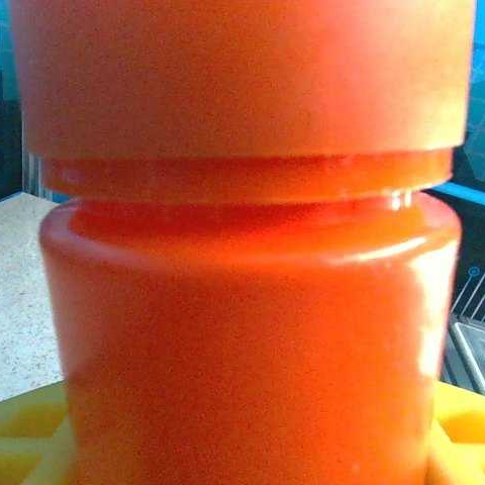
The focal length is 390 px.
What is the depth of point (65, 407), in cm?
7.0
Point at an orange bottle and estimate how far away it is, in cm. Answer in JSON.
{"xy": [250, 262], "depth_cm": 4.4}
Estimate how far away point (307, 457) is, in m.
0.049
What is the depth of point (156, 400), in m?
0.048
